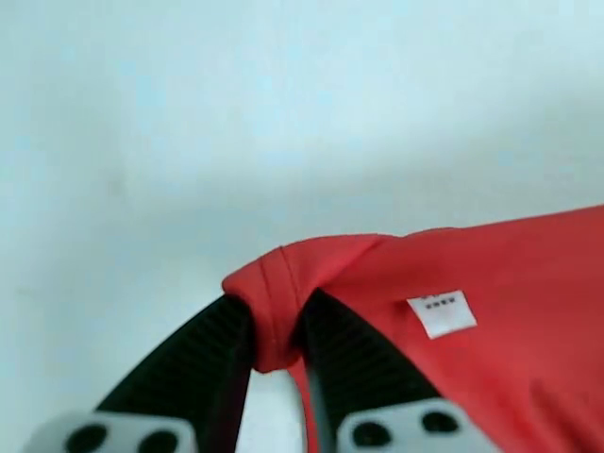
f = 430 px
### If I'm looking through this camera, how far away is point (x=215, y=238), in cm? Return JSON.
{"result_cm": 23.8}

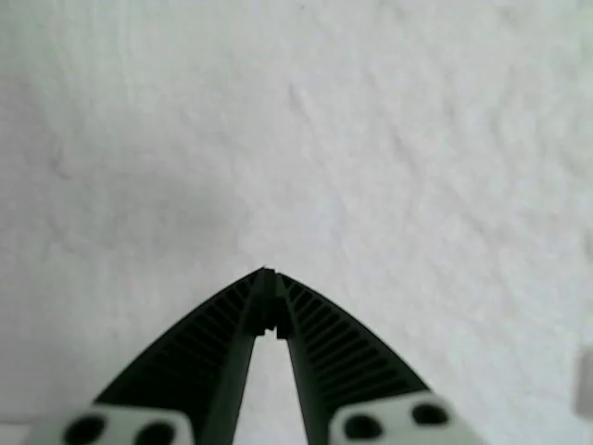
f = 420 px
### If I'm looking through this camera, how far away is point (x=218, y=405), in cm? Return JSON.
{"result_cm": 8.3}

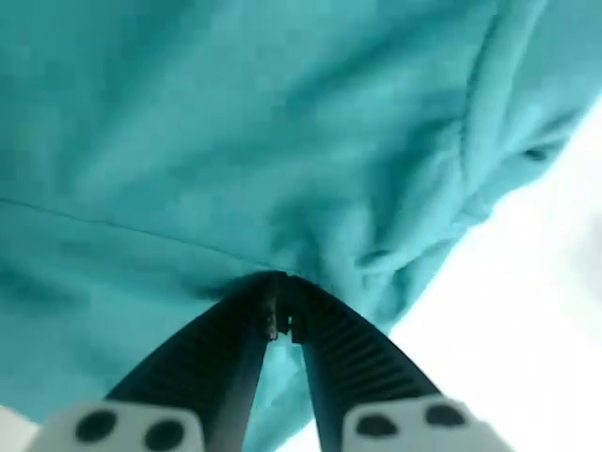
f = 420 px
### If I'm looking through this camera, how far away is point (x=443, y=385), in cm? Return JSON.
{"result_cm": 14.6}

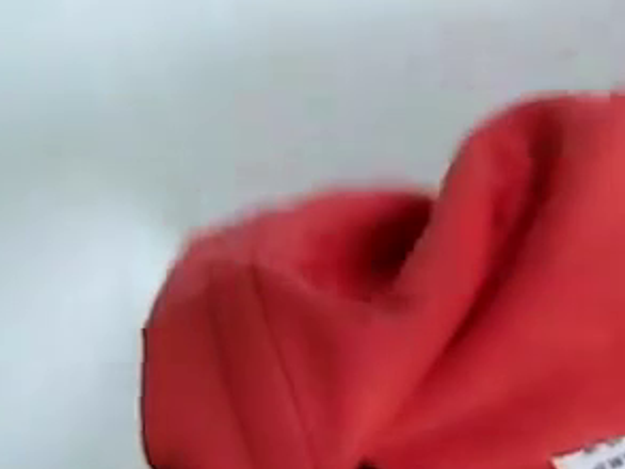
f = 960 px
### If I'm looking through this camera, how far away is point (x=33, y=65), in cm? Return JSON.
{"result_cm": 22.4}

